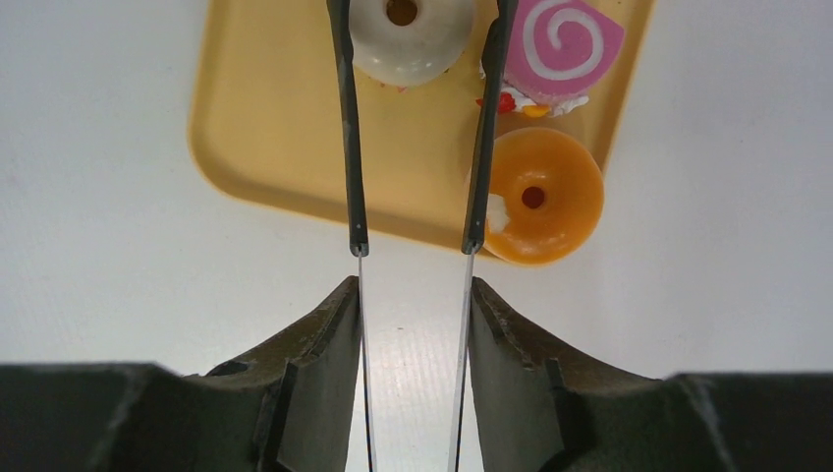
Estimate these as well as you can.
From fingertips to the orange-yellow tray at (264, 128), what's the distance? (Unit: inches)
About 5.4 inches

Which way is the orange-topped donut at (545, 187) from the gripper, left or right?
Right

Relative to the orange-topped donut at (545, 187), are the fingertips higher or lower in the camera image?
Lower

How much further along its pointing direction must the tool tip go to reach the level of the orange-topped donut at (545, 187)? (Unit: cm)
About 7.1 centimetres

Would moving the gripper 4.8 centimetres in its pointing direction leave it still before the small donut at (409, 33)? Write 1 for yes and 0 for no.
1

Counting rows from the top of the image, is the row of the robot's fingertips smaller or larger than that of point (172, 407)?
Smaller

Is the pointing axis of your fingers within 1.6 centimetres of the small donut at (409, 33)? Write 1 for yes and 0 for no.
0

